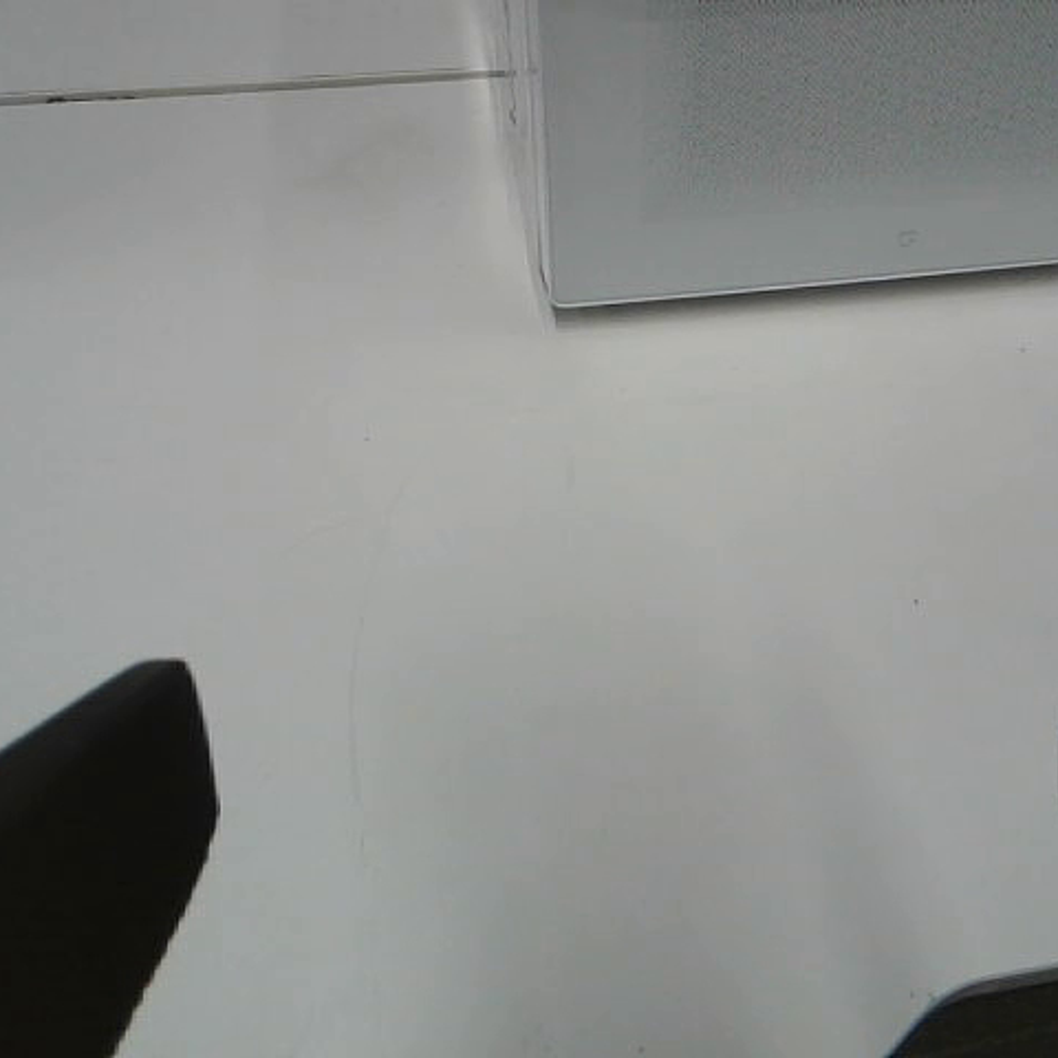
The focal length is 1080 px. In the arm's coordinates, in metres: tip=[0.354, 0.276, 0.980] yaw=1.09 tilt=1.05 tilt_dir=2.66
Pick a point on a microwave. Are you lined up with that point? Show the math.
Microwave: pixel (706, 144)
Spot straight below the gripper: below the picture
Offset right in the picture ≈ 0.031 m
Offset up in the picture ≈ 0.355 m
Picture right, in the arm's axes = (cos(yaw), sin(yaw)) = (cos(1.09), sin(1.09)) = (0.462, 0.887)
Picture up, in the arm's axes = (-sin(yaw), cos(yaw)) = (-0.887, 0.462)
Move = offset right * picture right + offset up * picture up = 0.031 * (0.462, 0.887) + 0.355 * (-0.887, 0.462) = (-0.301, 0.192) m
New position = tip + move = (0.354, 0.276) + (-0.301, 0.192) = (0.053, 0.468) m
Distance to move = sqrt((-0.301)^2 + 0.192^2) = 0.357 m
Lined up (within 0.02 m)? 0.357 >= 0.02, so no
